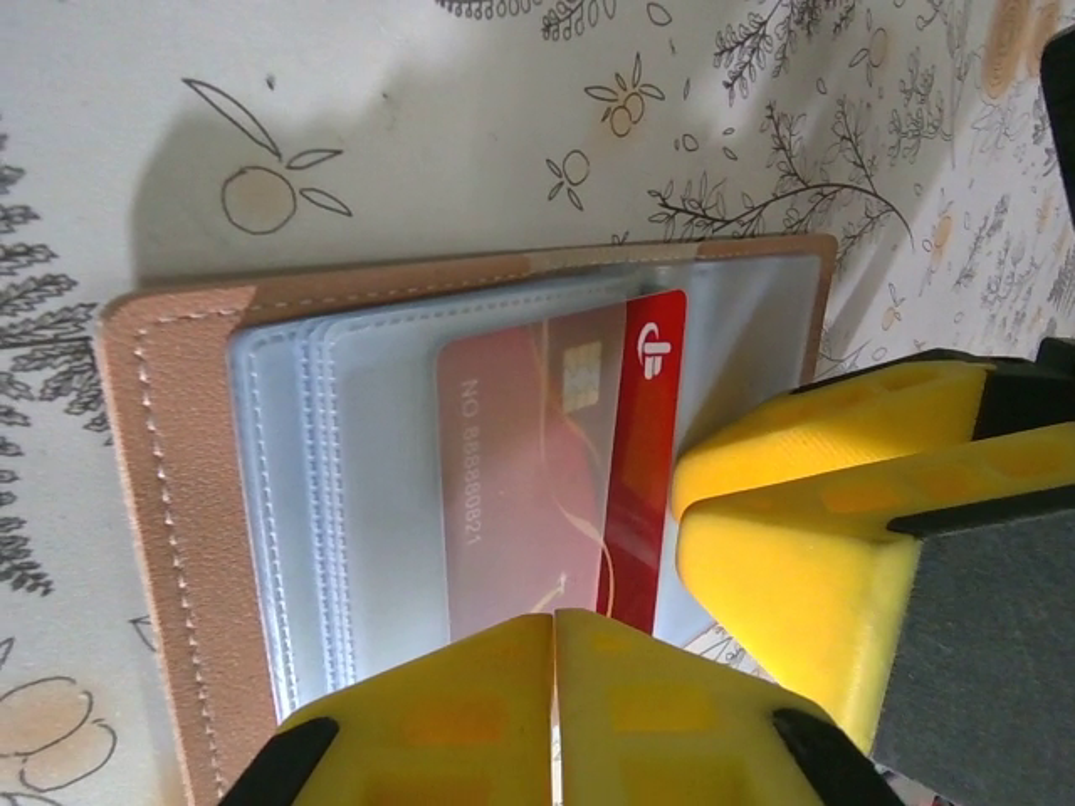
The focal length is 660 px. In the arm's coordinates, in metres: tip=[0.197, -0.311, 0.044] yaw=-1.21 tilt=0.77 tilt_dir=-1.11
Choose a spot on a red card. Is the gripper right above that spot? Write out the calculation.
Red card: pixel (571, 487)
Where the gripper would land: (470, 582)
Offset right in the picture ~ 0.022 m
Offset up in the picture ~ 0.010 m
Picture right, in the arm's axes = (cos(yaw), sin(yaw)) = (cos(-1.21), sin(-1.21)) = (0.353, -0.936)
Picture up, in the arm's axes = (-sin(yaw), cos(yaw)) = (0.936, 0.353)
Move = offset right * picture right + offset up * picture up = 0.022 * (0.353, -0.936) + 0.010 * (0.936, 0.353) = (0.017, -0.017) m
Target = tip + move = (0.197, -0.311) + (0.017, -0.017) = (0.214, -0.328) m
Length of the move = sqrt(0.017**2 + (-0.017)**2) = 0.024 m
Lined up (within 0.02 m)? 0.024 >= 0.02, so no
